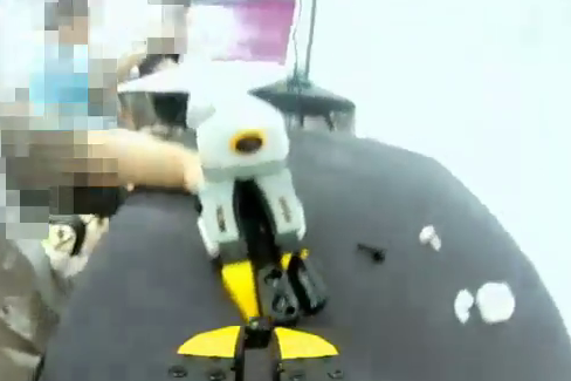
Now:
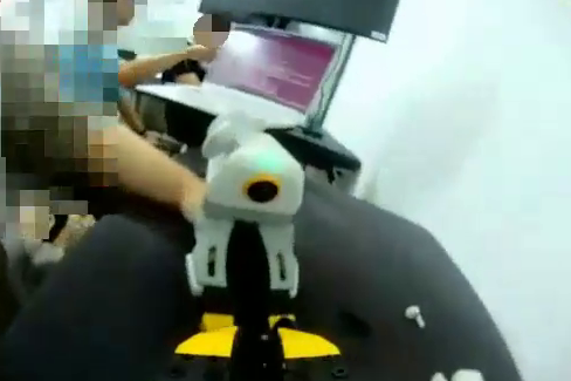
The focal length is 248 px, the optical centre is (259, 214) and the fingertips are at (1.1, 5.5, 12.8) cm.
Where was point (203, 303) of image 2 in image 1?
[220, 261]
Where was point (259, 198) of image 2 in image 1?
[247, 152]
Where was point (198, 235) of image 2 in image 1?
[204, 201]
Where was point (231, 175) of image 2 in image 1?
[215, 138]
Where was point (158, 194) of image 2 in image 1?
[161, 177]
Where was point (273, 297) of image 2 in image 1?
[283, 240]
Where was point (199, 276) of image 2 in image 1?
[212, 235]
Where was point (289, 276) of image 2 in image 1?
[294, 217]
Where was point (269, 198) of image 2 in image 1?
[256, 149]
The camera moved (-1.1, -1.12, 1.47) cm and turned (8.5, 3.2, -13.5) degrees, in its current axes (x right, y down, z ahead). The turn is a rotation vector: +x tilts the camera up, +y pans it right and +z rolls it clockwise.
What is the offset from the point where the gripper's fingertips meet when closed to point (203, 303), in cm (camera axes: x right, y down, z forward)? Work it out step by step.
In image 1: (220, 261)
Lens distortion: too large to triangulate
Depth ≈ 16.3 cm
Right of the camera ≈ -3.9 cm
Down from the camera ≈ 6.2 cm
From the fingertips = (right, down, depth) − fingertips = (-3.9, 6.2, 16.3) − (1.1, 5.5, 12.8) = (-5.0, 0.7, 3.5) cm
If I closed now, would that point be between the fingertips? no
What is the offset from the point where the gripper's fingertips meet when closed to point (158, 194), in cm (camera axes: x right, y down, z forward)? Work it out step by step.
In image 1: (161, 177)
Lens distortion: small
Corrected for the turn = (161, 177) rotated by (-8.5, -3.2, 13.5) degrees = (154, 190)
Disparity in x = 154 − 158 = -4 px, too small to triangulate
Depth ≈ 27.2 cm
Right of the camera ≈ -11.7 cm
Down from the camera ≈ -2.4 cm
From the fingertips = (right, down, depth) − fingertips = (-11.7, -2.4, 27.2) − (1.1, 5.5, 12.8) = (-12.8, -7.9, 14.4) cm
If I closed now, would that point be between the fingertips? no
